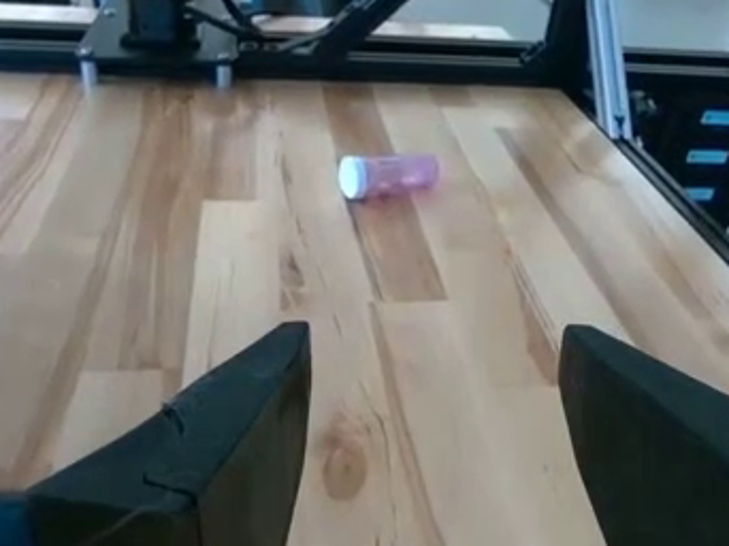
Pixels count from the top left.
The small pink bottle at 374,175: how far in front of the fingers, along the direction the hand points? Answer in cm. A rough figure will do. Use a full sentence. Only counting the approach direction, the small pink bottle at 374,175 is forward of the fingertip plane by 33 cm.
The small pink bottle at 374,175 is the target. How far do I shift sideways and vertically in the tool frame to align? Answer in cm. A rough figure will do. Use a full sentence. The in-plane displacement from the gripper axis to the small pink bottle at 374,175 amounts to 2 cm to the left and 6 cm down.
